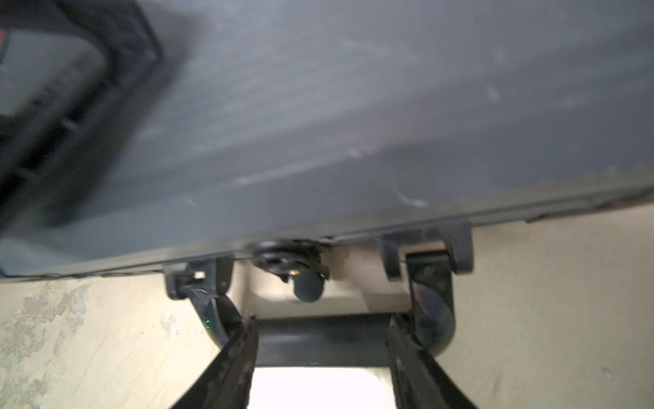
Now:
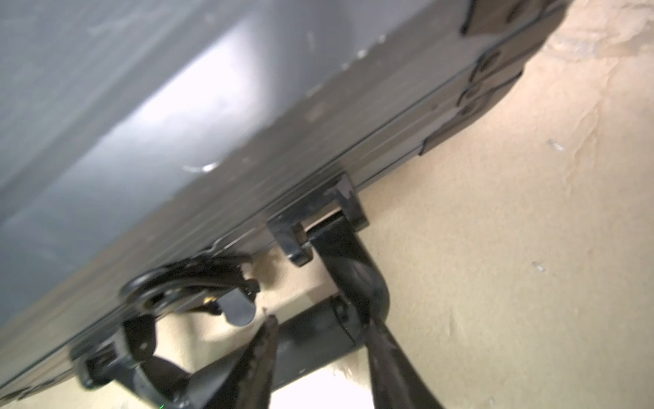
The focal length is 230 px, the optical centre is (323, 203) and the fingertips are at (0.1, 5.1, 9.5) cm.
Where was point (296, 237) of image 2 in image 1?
[396, 260]
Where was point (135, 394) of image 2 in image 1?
[200, 317]
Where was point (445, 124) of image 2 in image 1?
[573, 209]
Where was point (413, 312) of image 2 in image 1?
[461, 357]
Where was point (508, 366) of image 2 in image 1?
out of view
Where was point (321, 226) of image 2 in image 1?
[422, 255]
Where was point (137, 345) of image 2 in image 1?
[220, 281]
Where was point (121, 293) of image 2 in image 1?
[247, 246]
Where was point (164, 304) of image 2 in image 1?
[275, 267]
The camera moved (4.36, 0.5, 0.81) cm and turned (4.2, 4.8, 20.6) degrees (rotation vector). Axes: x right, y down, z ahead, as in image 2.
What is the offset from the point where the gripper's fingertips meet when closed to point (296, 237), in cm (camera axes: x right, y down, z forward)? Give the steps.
In image 1: (396, 260)
Lens distortion: small
With the camera's turn undone = (396, 260) rotated by (-4.2, -4.8, -20.6) degrees = (395, 250)
Shift in x = 395 − 296 = 99 px
Pixels from centre = 395 − 323 = 72 px
Depth = (focal length × move right − pixels from centre × move ahead) / shift = (230 × 4.36 − 72 × 0.81) / 99 = (1002.8 − 58.32) / 99 = 944.48 / 99 = 9.5 cm
Right of the camera = (x − centre x) × depth / focal length = (296 − 323) × 9.5 / 230 = -1.1 cm
Down from the camera = (y − centre y) × depth / focal length = (237 − 203) × 9.5 / 230 = 1.4 cm
Offset = (right, down, depth) − fingertips = (-1.1, 1.4, 9.5) − (0.1, 5.1, 9.5) = (-1.2, -3.7, 0.0) cm
Between the fingers? no
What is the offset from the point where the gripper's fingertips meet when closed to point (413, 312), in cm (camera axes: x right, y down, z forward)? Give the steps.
In image 1: (461, 357)
Lens distortion: small
With the camera's turn undone = (461, 357) rotated by (-4.2, -4.8, -20.6) degrees = (488, 317)
Shift in x = 488 − 413 = 75 px
Pixels from centre = 488 − 323 = 165 px
Depth = (focal length × move right − pixels from centre × move ahead) / shift = (230 × 4.36 − 165 × 0.81) / 75 = (1002.8 − 133.65) / 75 = 869.15 / 75 = 11.6 cm
Right of the camera ≈ 4.5 cm
Down from the camera ≈ 5.1 cm
Offset = (right, down, depth) − fingertips = (4.5, 5.1, 11.6) − (0.1, 5.1, 9.5) = (4.4, 0.0, 2.1) cm
Between the fingers? no
